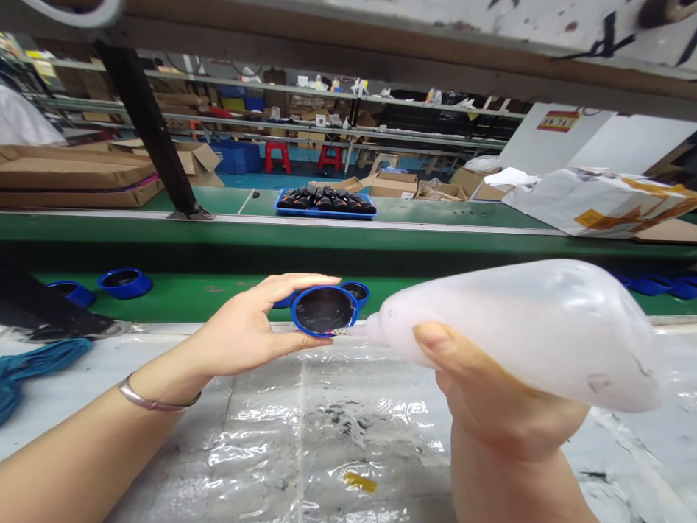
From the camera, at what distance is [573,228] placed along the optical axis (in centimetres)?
86.4

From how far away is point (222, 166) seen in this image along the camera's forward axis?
301.0 cm

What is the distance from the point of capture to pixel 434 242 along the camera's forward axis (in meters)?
0.778

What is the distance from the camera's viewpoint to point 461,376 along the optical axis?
10.0 centimetres

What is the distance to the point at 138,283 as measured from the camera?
36.8 cm

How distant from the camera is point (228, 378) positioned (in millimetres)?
279

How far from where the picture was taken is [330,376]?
301 millimetres

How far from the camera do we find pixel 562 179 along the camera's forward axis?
87.2 cm

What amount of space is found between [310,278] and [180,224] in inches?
24.35

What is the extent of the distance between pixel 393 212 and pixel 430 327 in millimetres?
794

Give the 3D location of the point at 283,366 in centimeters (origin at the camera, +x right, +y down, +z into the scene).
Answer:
(-8.9, 18.8, 30.3)

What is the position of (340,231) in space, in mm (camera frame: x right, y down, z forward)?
(-26, -114, 668)

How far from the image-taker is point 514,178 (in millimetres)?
1089

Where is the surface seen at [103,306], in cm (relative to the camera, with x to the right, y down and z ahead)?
(-41.1, 10.1, 35.9)
